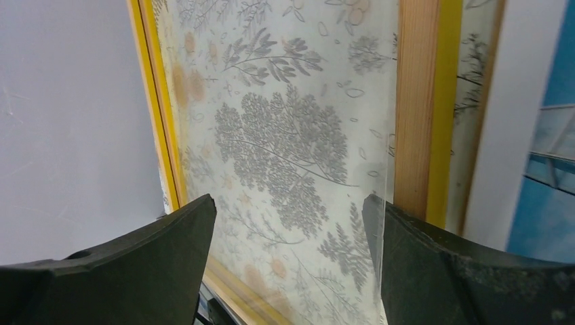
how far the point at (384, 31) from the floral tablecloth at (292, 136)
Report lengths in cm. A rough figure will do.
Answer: About 9 centimeters
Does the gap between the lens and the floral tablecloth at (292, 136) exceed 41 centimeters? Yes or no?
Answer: No
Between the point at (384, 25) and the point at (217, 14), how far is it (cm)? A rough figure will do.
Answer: About 15 centimeters
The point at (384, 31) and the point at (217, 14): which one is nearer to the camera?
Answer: The point at (384, 31)
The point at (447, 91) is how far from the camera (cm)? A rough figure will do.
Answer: About 11 centimeters
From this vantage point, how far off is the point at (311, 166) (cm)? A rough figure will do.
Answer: About 19 centimeters
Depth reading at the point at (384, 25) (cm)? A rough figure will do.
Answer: About 13 centimeters
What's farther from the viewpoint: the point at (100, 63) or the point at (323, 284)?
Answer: The point at (100, 63)
